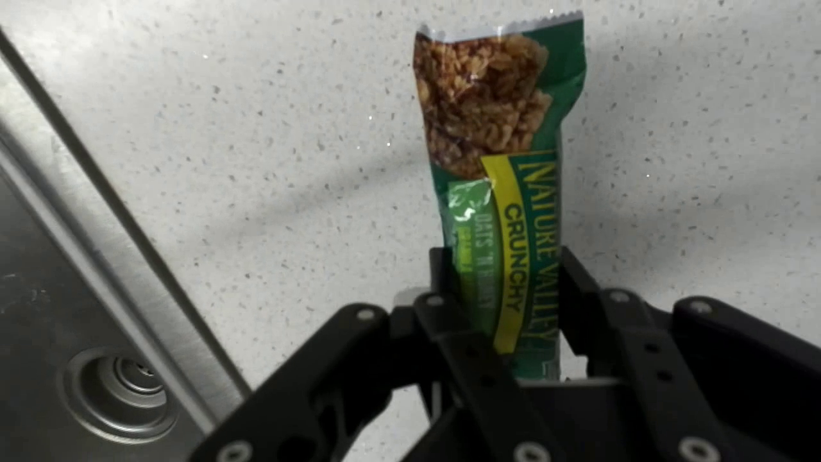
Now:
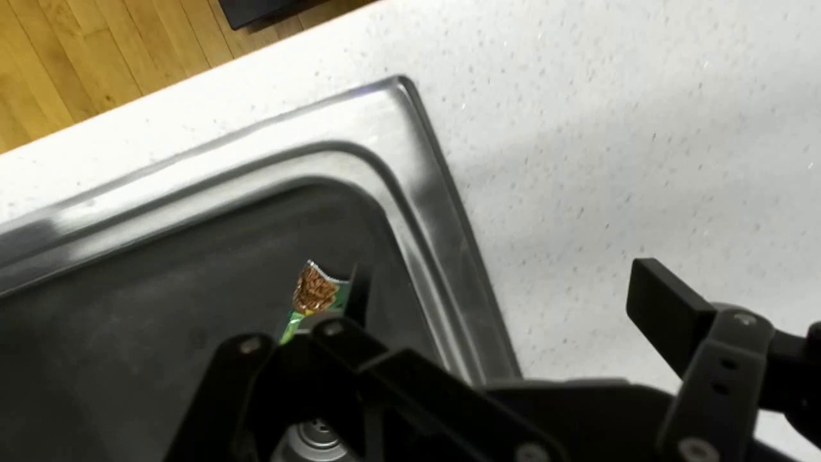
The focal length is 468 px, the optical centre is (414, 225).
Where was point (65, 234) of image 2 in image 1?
out of view
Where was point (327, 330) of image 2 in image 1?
on the gripper
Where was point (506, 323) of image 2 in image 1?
[161, 255]
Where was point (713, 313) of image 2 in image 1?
on the gripper
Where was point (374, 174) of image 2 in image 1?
out of view
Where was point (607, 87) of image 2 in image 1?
out of view
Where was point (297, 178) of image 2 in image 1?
out of view
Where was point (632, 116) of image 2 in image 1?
out of view
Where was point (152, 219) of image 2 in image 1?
out of view
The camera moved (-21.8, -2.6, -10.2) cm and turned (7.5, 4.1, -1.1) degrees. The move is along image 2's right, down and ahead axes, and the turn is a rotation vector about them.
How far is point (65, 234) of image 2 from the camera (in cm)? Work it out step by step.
Same point in image 1: out of view, so can't triangulate
Depth by eye: about 30.6 cm
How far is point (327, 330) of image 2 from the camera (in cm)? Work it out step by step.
Same point in image 1: it moves with the camera, so can't triangulate
Depth by eye: about 11.1 cm
